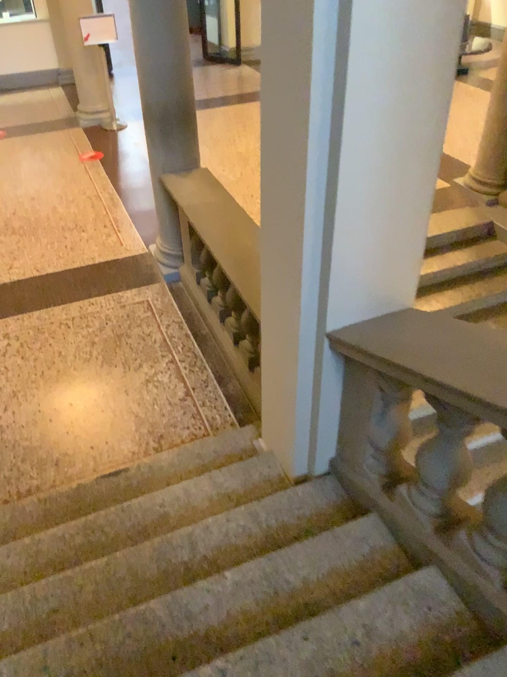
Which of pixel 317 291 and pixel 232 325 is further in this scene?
pixel 232 325

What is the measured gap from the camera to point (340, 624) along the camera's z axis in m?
1.74

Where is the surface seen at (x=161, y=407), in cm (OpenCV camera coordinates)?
(-57, 48, 350)

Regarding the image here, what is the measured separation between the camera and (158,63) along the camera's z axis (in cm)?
384

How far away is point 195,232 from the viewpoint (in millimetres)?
3617

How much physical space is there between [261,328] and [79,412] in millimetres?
1609

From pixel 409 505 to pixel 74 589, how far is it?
129cm

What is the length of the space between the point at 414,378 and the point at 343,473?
914 millimetres

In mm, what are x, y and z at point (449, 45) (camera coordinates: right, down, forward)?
(561, -816, 1596)

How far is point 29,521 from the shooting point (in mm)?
2650

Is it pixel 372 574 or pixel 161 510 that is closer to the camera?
pixel 372 574

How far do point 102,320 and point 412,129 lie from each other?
10.1 ft

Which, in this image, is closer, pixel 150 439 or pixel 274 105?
pixel 274 105

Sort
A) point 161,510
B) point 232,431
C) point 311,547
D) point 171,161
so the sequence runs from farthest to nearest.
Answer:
point 171,161 → point 232,431 → point 161,510 → point 311,547

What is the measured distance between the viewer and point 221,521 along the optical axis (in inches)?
93.3

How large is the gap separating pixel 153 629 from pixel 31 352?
2583 mm

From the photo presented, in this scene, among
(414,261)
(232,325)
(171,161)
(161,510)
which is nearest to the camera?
(414,261)

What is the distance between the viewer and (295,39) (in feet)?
5.09

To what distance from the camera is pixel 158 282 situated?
462 cm

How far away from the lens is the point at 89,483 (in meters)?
2.90

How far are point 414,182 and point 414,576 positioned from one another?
1295 mm

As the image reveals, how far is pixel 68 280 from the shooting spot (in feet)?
15.1

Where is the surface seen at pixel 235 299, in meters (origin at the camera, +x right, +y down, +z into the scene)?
(-0.11, -0.21, 3.61)
